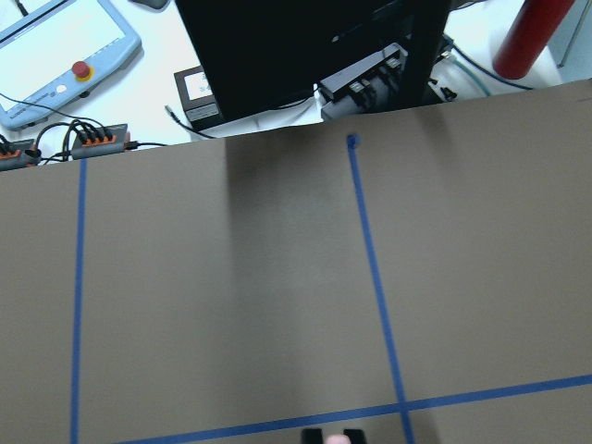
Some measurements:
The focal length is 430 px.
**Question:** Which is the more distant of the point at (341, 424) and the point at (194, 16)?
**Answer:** The point at (341, 424).

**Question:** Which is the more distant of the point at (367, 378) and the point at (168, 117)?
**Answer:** The point at (168, 117).

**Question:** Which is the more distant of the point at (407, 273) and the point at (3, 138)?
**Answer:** The point at (3, 138).

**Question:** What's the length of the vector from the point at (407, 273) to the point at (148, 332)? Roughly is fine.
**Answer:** 14 in.

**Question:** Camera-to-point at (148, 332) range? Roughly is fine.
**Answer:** 22 in.

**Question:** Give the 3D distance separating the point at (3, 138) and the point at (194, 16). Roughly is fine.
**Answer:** 20 in.

